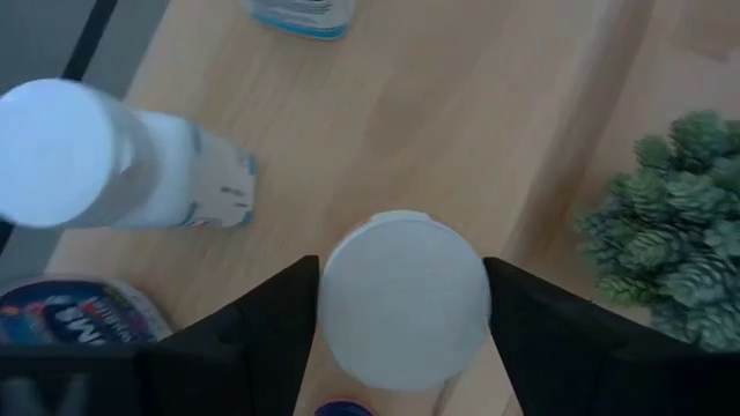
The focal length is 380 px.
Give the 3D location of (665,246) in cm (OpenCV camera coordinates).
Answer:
(15.5, 1.9, 19.6)

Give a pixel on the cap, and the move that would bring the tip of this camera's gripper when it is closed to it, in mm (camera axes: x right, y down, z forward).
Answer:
[404,294], offset (-2, 1, -16)

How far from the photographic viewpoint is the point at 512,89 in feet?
0.54

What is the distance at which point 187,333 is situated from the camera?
0.06 meters

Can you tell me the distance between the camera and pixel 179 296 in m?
0.17

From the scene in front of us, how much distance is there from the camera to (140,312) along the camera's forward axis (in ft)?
0.53

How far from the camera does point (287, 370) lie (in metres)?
0.08

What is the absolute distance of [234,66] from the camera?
175mm

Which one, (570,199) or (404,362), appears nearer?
(404,362)

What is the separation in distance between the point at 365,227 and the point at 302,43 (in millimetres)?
118

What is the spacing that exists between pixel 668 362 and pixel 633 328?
0.02 m

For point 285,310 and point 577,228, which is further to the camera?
point 577,228

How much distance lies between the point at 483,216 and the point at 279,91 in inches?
4.28

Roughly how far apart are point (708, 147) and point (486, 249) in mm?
149

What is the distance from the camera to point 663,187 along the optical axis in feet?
0.65

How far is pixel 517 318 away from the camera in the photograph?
0.09 m

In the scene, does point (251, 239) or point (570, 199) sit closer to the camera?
point (251, 239)

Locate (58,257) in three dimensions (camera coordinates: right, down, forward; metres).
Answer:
(-0.150, 0.022, 0.177)
